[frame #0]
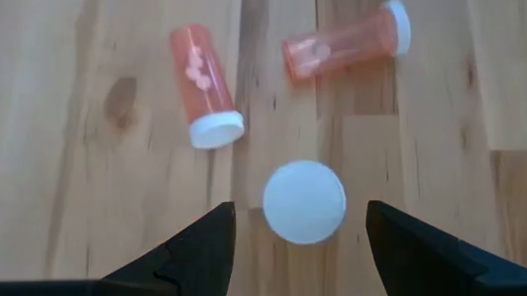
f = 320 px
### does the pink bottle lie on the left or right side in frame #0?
Right.

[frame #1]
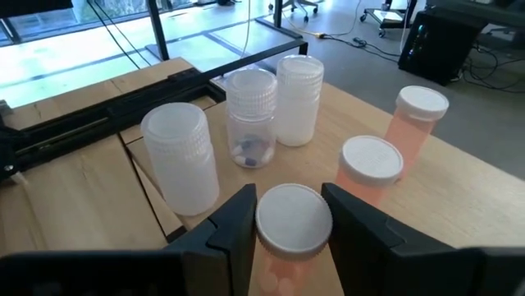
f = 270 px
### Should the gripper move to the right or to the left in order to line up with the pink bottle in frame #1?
Right.

